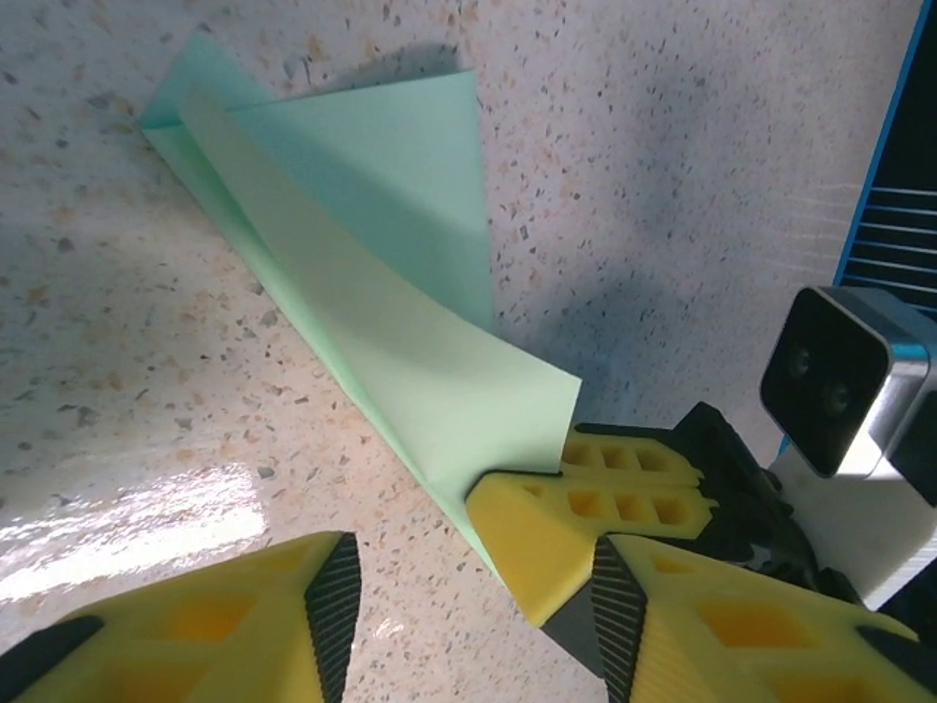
### How far vertically does the paper plane seen at (366, 279) sit from the gripper's forward line, in the gripper's own frame?
3.1 centimeters up

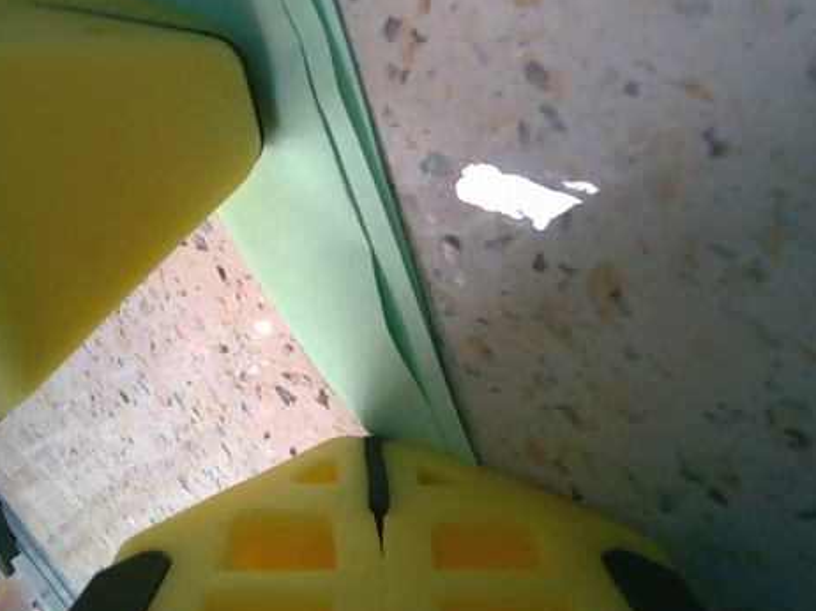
### How far vertically does the plane seen at (322, 195) sit from the gripper's forward line, in the gripper's own frame?
3.9 centimeters up

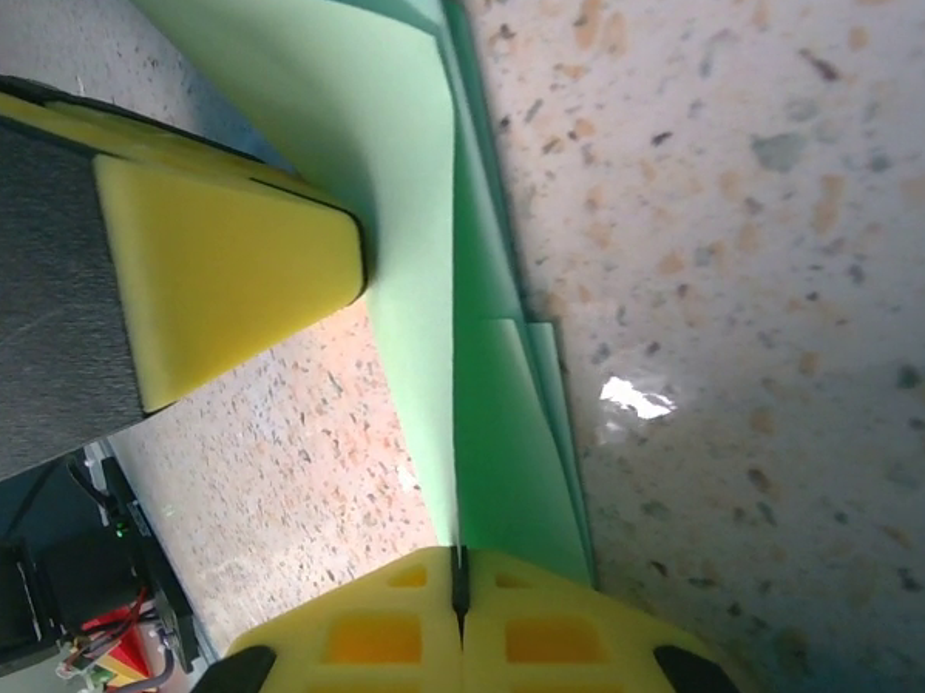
### How far vertically does the layered paper seen at (406, 181) sit from the gripper's forward line, in the gripper's own frame?
5.5 centimeters up

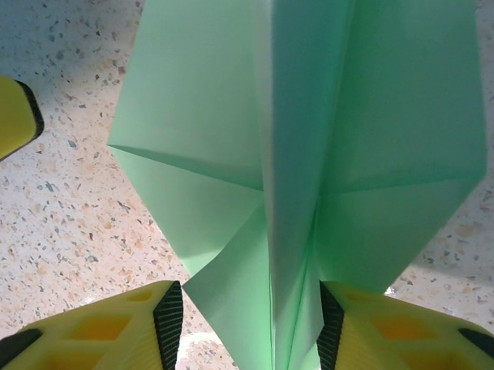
### How far vertically does the paper plane seen at (298, 143) sit from the gripper's forward line, in the gripper's own frame?
4.1 centimeters up

